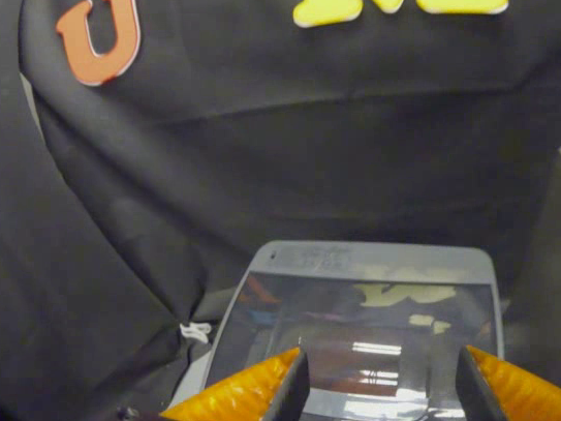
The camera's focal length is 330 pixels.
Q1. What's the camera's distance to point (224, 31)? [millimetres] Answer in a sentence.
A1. Looking through the camera, point (224, 31) is about 541 millimetres away.

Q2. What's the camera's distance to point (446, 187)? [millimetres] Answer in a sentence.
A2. Looking through the camera, point (446, 187) is about 657 millimetres away.

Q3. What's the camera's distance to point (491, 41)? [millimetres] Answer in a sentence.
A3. Looking through the camera, point (491, 41) is about 411 millimetres away.

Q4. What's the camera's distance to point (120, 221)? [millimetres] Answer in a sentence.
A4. Looking through the camera, point (120, 221) is about 958 millimetres away.

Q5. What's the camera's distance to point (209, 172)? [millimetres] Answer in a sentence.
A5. Looking through the camera, point (209, 172) is about 797 millimetres away.

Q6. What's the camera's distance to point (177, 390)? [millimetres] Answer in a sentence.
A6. Looking through the camera, point (177, 390) is about 1069 millimetres away.

